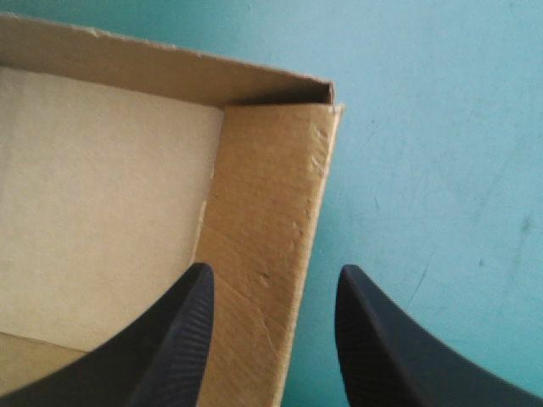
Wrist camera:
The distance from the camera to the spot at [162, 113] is 27.3 cm.
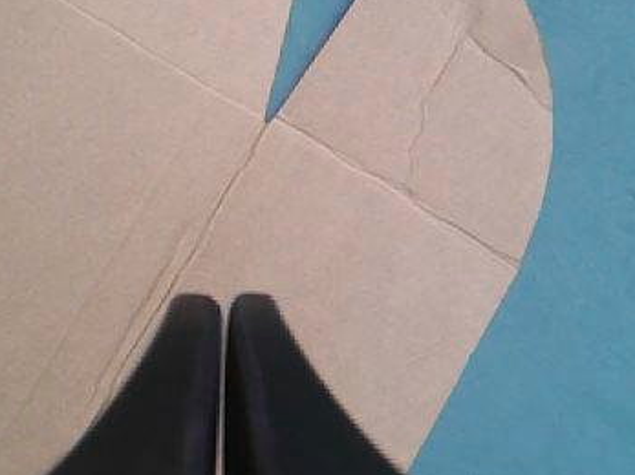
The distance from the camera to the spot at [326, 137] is 31.7 cm.
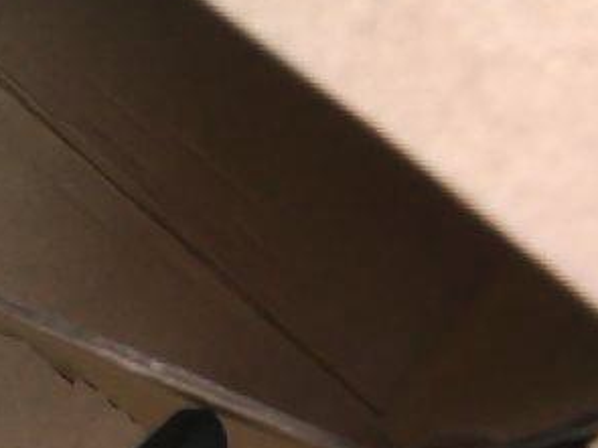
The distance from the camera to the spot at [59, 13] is 31.8 cm.
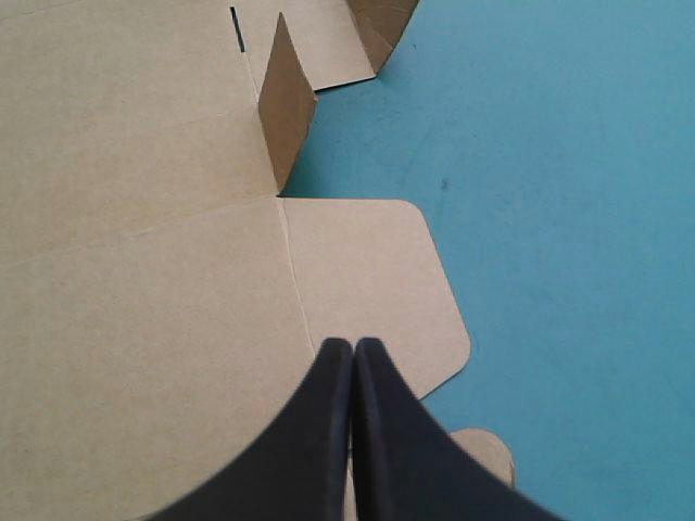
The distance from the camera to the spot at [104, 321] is 36.2 cm.
